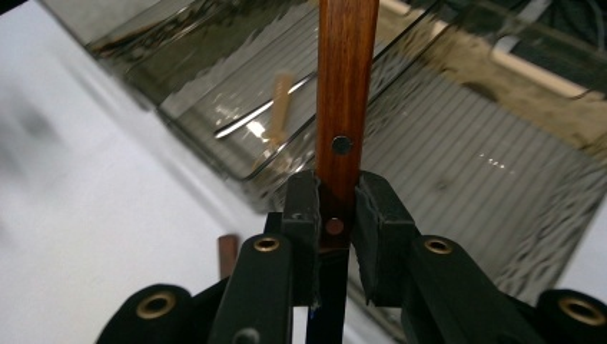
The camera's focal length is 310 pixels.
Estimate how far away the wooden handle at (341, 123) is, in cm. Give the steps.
True span ≈ 1.2 cm
Opposite edges: (317, 122), (363, 124)
Span in the image = √((363 - 317)² + (124 - 122)²) = 46 px
Depth = focal length · true span / span in the image = 310 · 1.2 / 46 = 8.1 cm
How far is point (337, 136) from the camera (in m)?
0.085
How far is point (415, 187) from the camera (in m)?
0.275
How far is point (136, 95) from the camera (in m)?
0.312
